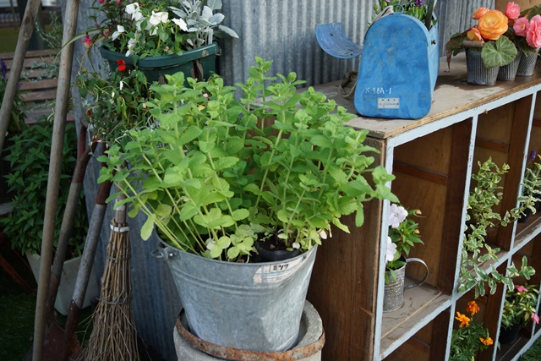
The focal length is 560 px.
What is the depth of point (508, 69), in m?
2.088
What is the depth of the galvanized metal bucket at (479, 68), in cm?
201.0
